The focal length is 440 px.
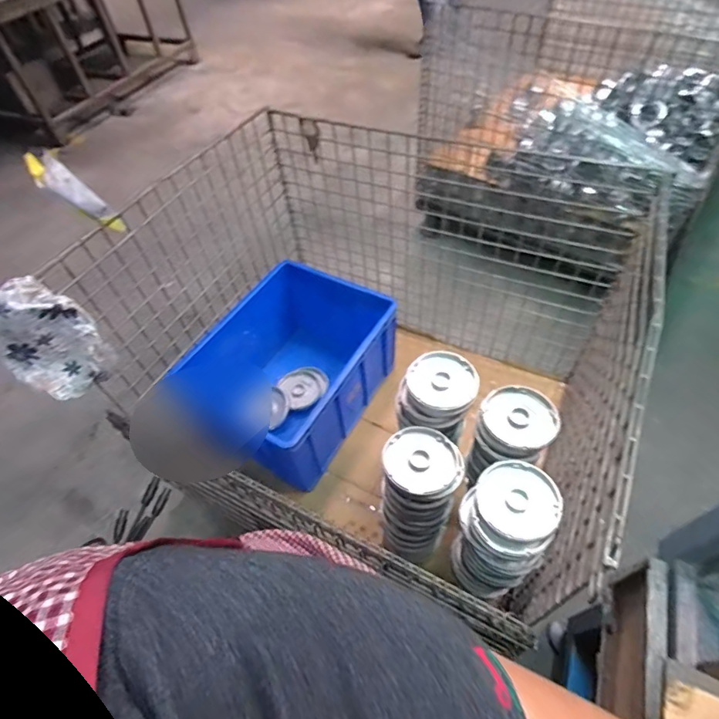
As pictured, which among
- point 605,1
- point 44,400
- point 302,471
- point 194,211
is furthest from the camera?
point 605,1

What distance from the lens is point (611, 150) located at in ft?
4.989

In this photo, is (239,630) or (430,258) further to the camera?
(430,258)

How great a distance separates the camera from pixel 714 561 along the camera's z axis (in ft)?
1.668

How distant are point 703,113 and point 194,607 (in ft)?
7.120

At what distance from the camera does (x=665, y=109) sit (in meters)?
1.531

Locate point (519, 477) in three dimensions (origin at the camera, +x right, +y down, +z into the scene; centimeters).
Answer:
(29.1, 21.4, 80.5)

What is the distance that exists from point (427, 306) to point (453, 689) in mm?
1350

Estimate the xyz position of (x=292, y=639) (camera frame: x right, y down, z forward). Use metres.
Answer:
(-0.021, 0.086, 0.136)

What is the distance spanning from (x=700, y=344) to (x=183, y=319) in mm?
1964

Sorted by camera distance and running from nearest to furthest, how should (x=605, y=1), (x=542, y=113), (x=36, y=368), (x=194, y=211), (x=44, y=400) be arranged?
(x=36, y=368) < (x=194, y=211) < (x=44, y=400) < (x=542, y=113) < (x=605, y=1)

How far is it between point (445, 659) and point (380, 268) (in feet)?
4.288

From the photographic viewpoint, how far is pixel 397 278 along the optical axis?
4.626 ft

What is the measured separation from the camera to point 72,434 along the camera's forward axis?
5.067 feet

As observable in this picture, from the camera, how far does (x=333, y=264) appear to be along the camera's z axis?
152.4 centimetres

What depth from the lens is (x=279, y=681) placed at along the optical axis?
0.124 meters

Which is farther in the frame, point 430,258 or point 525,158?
point 525,158

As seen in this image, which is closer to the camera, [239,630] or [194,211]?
[239,630]

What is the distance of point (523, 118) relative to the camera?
5.771 ft

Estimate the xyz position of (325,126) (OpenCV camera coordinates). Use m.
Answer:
(-0.087, -0.593, 1.124)

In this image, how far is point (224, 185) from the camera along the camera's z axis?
1.108 metres

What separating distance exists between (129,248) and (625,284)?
107.1 cm

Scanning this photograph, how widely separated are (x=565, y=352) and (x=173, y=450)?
111.9 centimetres
